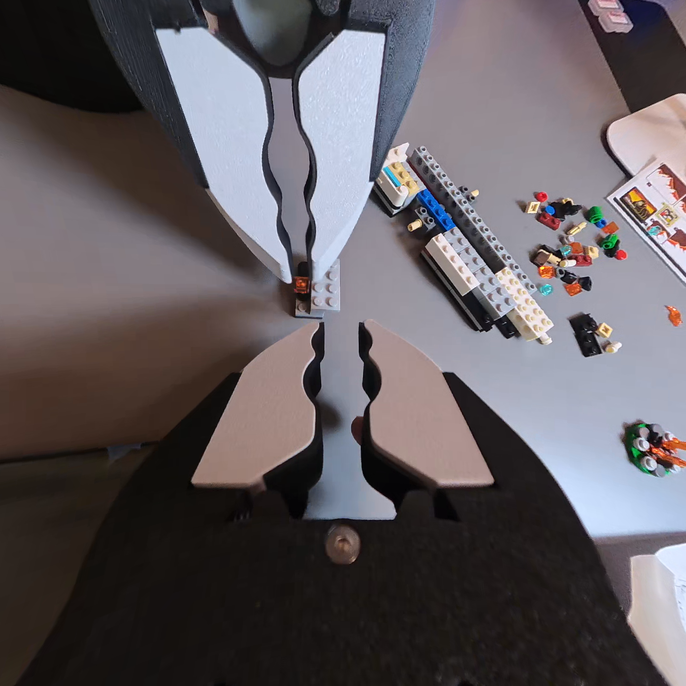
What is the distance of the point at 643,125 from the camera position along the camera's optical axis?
0.27 metres

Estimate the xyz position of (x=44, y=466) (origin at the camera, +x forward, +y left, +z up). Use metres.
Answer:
(0.123, 0.127, -0.053)

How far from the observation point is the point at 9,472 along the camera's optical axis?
0.12 meters

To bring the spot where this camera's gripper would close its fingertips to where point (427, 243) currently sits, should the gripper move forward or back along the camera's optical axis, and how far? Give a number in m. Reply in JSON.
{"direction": "forward", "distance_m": 0.056}

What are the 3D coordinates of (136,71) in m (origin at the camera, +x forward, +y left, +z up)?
(0.084, 0.060, 0.079)

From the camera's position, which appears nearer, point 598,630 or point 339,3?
point 598,630

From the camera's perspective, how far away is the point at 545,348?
19.5 centimetres

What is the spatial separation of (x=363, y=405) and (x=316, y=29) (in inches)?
6.17

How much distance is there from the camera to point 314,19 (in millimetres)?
95

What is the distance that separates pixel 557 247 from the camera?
8.70 inches

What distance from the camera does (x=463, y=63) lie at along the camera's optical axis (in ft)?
0.84

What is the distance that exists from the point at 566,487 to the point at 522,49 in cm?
38.6

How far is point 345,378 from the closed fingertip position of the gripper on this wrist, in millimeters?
36

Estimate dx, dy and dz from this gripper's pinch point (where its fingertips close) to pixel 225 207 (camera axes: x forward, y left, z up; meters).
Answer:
(-0.031, 0.046, 0.045)

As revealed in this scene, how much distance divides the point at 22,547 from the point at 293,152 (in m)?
0.25

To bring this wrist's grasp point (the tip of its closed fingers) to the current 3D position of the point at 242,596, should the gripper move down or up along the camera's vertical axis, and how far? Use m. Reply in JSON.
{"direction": "down", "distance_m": 0.047}

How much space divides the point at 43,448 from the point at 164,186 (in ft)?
0.50

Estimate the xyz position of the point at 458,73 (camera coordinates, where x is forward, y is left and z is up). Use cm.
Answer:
(25.2, -10.1, 23.6)

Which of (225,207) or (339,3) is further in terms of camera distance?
(225,207)

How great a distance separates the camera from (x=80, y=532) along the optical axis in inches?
4.57

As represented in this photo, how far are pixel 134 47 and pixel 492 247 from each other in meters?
0.20

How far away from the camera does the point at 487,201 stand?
220 mm

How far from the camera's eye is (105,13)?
0.248 feet

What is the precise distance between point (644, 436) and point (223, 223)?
11.70 inches

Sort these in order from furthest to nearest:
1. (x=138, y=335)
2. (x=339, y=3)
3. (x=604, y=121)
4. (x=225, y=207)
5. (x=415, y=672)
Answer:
(x=604, y=121)
(x=138, y=335)
(x=225, y=207)
(x=339, y=3)
(x=415, y=672)

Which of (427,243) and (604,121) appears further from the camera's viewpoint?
(604,121)

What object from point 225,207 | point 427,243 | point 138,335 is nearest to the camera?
point 225,207
